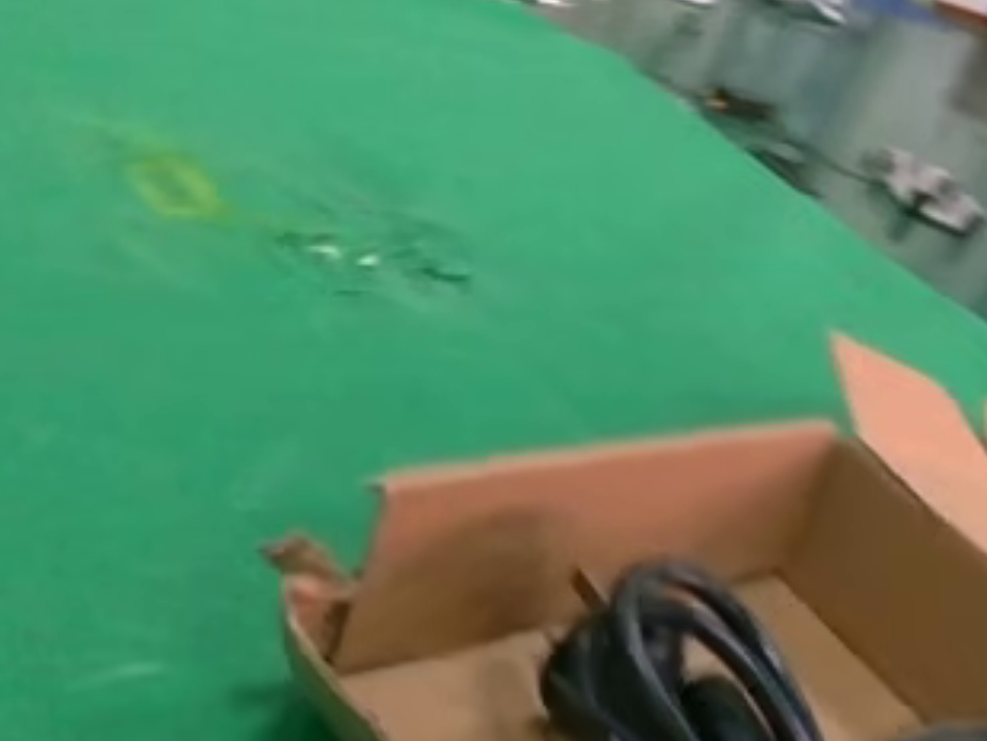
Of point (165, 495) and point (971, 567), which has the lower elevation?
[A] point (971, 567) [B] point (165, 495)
B
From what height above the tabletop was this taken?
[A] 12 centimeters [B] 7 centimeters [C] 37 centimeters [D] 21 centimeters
D
